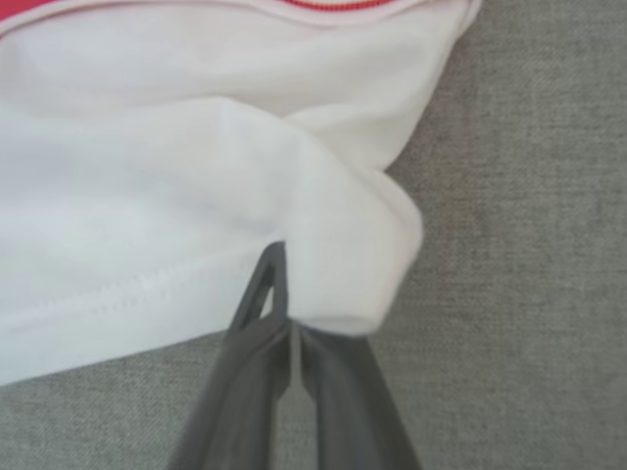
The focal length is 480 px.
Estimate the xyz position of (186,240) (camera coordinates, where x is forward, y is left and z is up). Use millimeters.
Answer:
(101, 27, -1)

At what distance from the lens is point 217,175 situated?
0.096m

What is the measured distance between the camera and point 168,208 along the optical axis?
10.0cm

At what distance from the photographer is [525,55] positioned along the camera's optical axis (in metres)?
0.103

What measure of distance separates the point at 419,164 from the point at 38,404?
111mm

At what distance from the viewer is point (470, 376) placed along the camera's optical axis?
104 millimetres

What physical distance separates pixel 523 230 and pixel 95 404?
0.108 m

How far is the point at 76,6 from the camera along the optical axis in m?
0.099

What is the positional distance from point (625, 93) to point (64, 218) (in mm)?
124

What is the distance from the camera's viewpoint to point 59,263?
0.105 meters

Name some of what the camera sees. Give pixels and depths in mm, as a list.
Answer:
- white sleeve (127, 196): 101 mm

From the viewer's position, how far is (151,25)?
99mm

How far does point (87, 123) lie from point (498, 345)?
0.098 meters

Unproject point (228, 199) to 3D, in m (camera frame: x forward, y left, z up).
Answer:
(0.097, 0.017, 0.007)

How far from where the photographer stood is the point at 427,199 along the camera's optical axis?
0.344 feet
